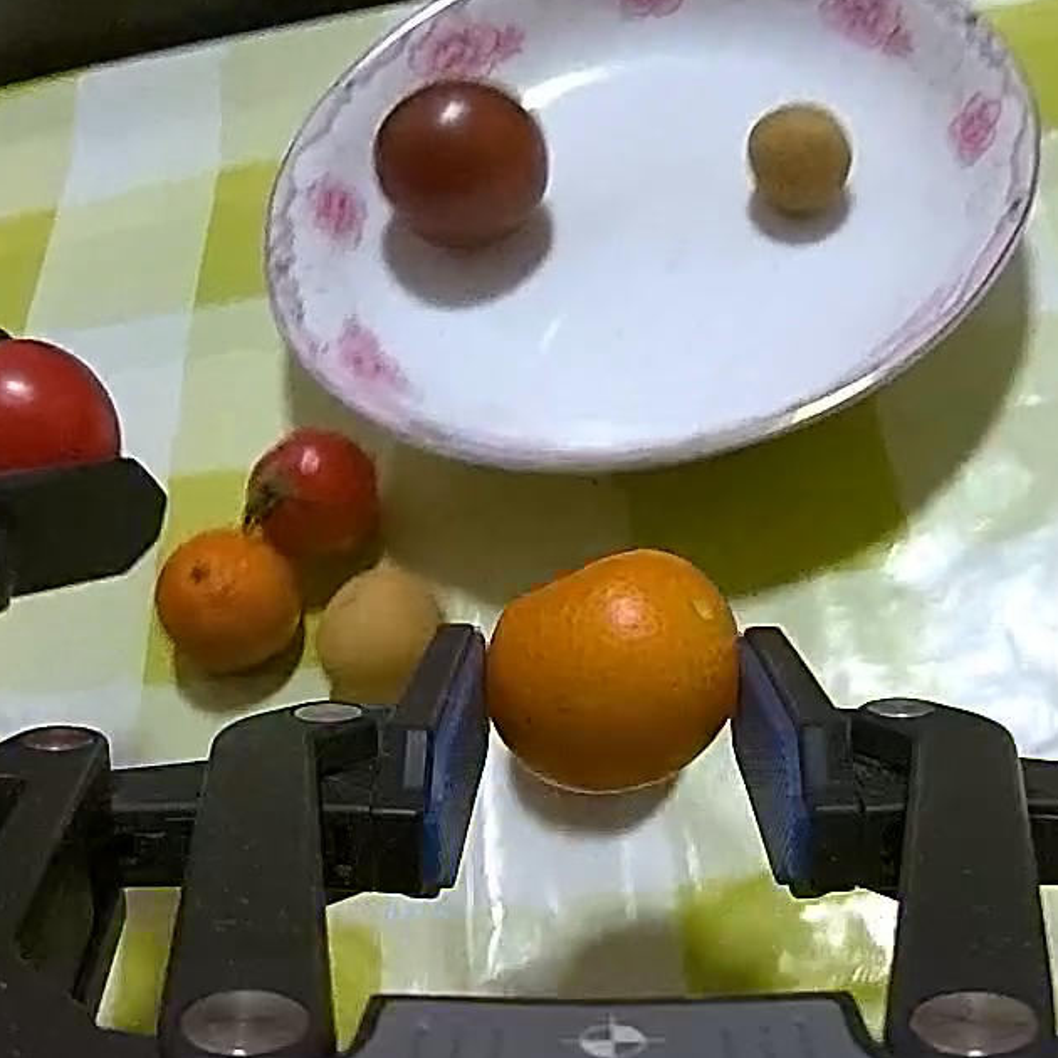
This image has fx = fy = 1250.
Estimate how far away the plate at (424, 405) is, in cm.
28.7
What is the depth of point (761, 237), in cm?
29.5
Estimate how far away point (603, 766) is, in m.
0.13
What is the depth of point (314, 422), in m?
0.29
